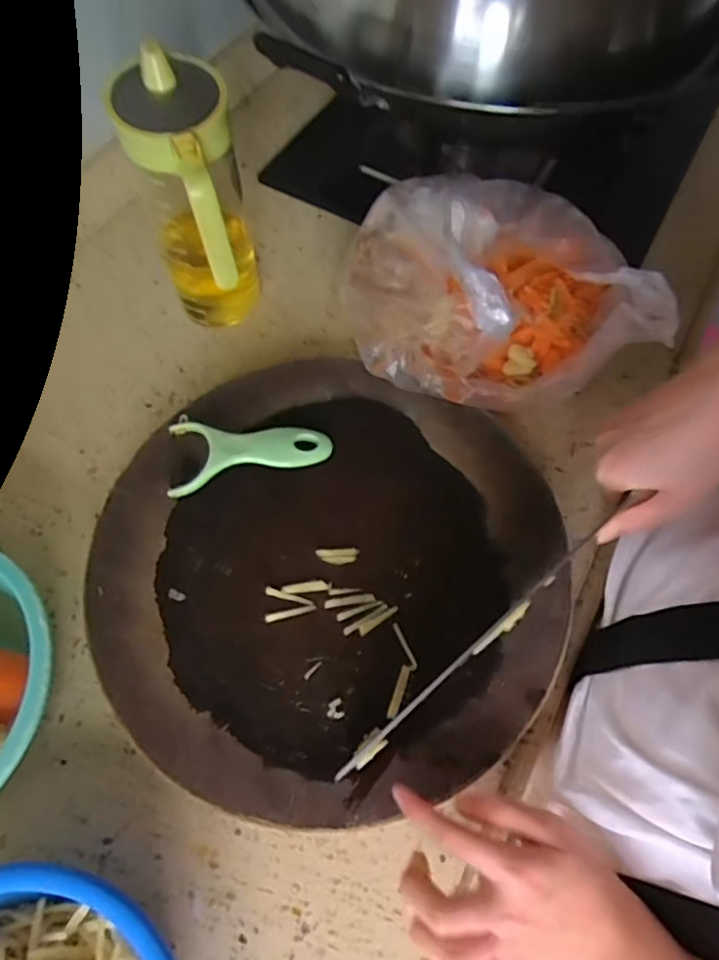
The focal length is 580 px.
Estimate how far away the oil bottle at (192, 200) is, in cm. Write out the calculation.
Edge pixels: (143, 43), (244, 318)
Actual size ~ 23.7 cm
Apparent size = sqrt((244 - 143)**2 + (318 - 43)**2) = 293 px
Depth = focal length * actual size / apparent size = 580 * 23.7 / 293 = 46.9 cm
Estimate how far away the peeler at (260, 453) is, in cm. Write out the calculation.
Edge pixels: (172, 436), (330, 439)
Actual size ~ 12.1 cm
Apparent size = sqrt((330 - 172)**2 + (439 - 436)**2) = 158 px
Depth = focal length * actual size / apparent size = 580 * 12.1 / 158 = 44.4 cm
